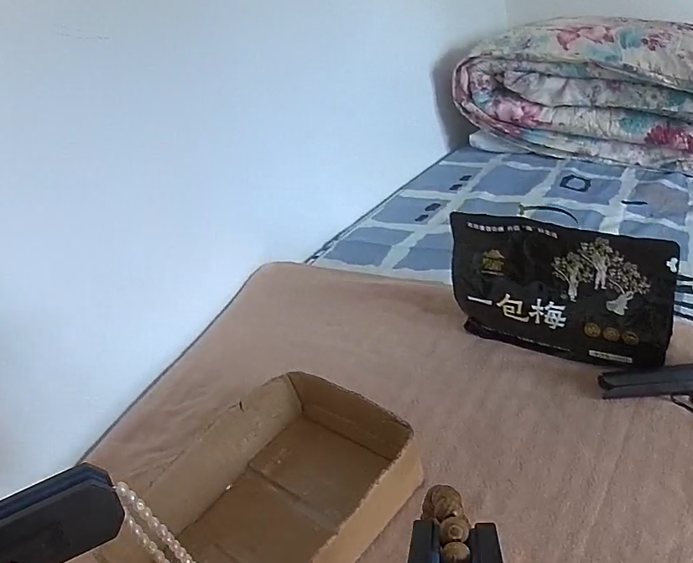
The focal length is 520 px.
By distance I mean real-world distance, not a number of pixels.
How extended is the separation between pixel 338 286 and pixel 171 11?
458mm

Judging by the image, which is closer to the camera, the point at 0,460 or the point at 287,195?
the point at 0,460

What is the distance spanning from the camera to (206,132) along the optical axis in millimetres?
686

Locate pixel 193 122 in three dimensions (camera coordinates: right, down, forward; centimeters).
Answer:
(-21.2, -22.2, 66.5)

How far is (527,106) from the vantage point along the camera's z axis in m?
1.068

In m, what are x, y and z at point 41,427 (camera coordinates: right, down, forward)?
(-0.374, 0.147, 0.525)

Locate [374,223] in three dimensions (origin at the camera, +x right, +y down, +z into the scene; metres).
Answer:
(0.049, -0.107, 0.953)

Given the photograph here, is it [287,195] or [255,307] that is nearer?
[255,307]

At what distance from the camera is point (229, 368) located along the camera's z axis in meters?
0.631

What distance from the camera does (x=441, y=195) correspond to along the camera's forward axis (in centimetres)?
100.9

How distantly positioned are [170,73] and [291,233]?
34.6cm

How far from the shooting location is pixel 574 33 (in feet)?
3.107

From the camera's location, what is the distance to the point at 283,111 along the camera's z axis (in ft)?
2.612

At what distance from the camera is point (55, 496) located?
0.396 feet

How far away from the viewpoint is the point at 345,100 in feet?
2.997

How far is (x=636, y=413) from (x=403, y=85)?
0.852m

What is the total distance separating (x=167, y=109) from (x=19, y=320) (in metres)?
0.311

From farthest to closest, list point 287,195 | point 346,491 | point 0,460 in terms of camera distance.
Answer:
1. point 287,195
2. point 0,460
3. point 346,491

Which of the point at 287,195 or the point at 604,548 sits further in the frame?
the point at 287,195

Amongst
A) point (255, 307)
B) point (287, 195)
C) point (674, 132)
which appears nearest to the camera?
point (255, 307)

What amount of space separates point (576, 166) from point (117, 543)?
1.068 m

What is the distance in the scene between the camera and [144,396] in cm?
63.9

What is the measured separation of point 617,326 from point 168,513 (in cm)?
46.2
